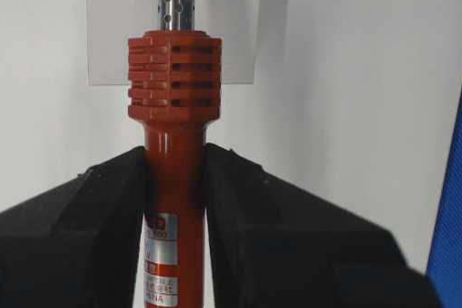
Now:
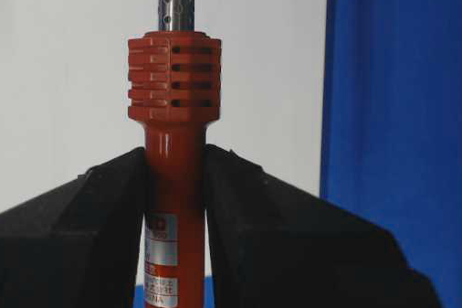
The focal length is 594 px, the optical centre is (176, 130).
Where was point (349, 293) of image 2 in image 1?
on the gripper
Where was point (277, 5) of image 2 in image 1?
[375, 187]
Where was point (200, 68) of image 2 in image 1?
moved
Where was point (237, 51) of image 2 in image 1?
hidden
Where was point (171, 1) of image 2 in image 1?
moved
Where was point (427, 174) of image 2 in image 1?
out of view
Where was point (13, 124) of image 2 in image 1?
out of view
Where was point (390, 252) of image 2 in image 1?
on the gripper
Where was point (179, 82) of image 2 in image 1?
moved
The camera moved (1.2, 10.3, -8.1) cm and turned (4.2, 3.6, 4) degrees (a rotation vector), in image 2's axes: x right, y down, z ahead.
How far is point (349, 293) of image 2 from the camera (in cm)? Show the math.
Same point in image 1: it moves with the camera, so can't triangulate
Estimated depth ≈ 7.4 cm
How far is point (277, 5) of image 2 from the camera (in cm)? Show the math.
Same point in image 1: (375, 187)
Lens distortion: small
Corrected for the turn = (375, 187) rotated by (-4.2, -3.6, -4) degrees = (341, 217)
Disparity in y = 217 − 5 = 212 px
Pixels from centre = 217 − 130 = 87 px
Depth = (focal length × move down − pixels from centre × move ahead) ÷ disparity = (594 × 10.3 − 87 × (-8.1)) ÷ 212 = (6118.2 − (-704.7)) ÷ 212 = 6822.9 ÷ 212 = 32.2 cm
